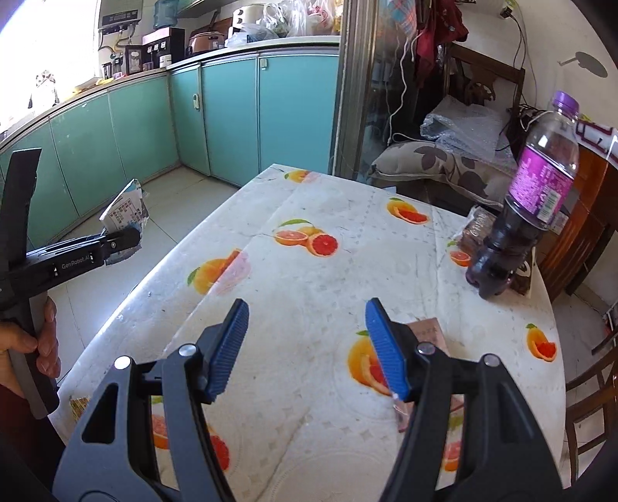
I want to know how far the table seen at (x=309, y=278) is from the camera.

23.9 centimeters

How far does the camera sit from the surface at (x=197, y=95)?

97.6 centimeters

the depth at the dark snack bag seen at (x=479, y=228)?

27.3 centimeters

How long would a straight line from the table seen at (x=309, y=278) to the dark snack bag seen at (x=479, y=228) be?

25.1 centimeters

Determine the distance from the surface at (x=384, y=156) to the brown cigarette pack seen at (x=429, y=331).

60.4 centimeters

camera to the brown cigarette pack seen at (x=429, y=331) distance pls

17.0 centimeters

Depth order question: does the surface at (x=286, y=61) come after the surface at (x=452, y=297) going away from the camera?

yes

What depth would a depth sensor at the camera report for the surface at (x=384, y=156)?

65.9 centimeters

